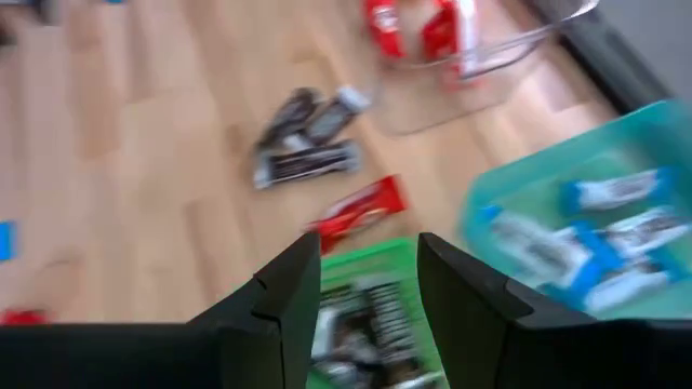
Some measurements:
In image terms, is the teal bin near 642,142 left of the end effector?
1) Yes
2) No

2) No

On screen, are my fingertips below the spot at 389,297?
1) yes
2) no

2) no

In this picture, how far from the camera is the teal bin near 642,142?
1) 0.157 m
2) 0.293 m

2) 0.293 m

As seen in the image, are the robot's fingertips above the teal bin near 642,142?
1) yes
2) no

2) no

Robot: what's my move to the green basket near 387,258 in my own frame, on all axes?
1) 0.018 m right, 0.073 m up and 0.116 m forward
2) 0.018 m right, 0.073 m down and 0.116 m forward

2) 0.018 m right, 0.073 m down and 0.116 m forward

